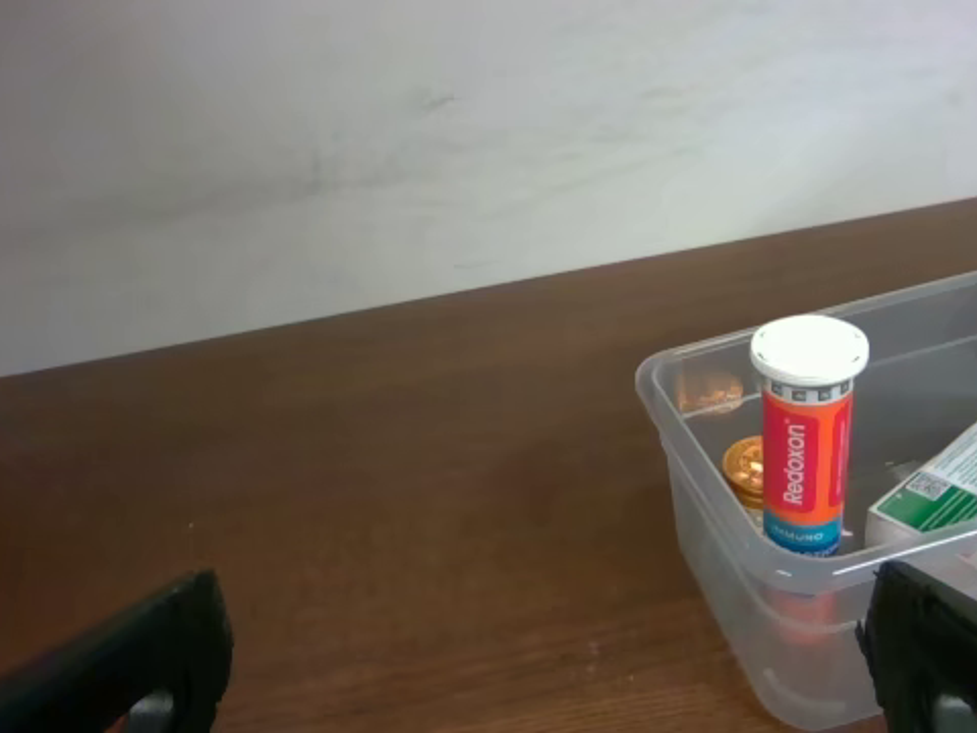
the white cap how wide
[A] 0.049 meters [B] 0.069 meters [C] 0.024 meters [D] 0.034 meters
[D] 0.034 meters
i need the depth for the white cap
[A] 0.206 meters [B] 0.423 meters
[A] 0.206 meters
